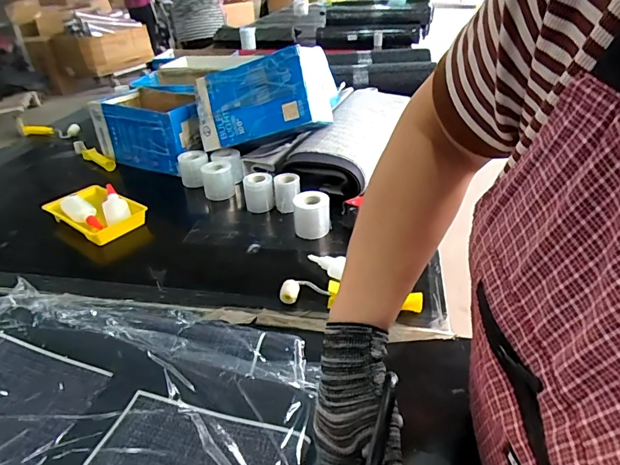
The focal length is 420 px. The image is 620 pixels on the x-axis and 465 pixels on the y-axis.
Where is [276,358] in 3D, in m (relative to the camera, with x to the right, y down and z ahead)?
(-0.039, 0.150, 0.497)

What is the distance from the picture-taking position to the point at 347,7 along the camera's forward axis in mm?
2010

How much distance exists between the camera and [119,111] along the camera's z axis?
926mm

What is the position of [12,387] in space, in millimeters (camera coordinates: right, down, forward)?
(-334, 174, 470)

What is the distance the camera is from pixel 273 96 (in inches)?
32.95

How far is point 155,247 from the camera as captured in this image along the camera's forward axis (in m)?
0.768

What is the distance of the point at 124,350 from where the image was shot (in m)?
0.504

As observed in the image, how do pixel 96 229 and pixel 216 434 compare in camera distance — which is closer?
pixel 216 434

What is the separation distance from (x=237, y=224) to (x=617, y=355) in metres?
0.673

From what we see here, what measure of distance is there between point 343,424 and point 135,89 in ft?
3.221

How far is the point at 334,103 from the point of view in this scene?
1.102 metres

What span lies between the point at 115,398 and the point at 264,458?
0.608 ft

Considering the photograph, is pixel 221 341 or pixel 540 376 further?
pixel 221 341

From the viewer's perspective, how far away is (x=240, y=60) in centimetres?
135.7

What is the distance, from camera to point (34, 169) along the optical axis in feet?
3.209

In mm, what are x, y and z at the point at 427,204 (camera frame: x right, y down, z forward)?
(102, -25, 364)

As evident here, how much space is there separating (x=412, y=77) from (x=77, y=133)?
0.995 meters

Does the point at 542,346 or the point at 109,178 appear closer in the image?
the point at 542,346

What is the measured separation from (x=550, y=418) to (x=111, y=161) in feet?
3.296

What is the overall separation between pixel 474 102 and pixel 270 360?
350mm

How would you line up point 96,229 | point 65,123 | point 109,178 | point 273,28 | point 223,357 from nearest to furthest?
point 223,357 < point 96,229 < point 109,178 < point 65,123 < point 273,28

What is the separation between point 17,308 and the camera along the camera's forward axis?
545mm

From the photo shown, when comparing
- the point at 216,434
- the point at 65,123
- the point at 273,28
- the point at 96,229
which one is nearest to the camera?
the point at 216,434
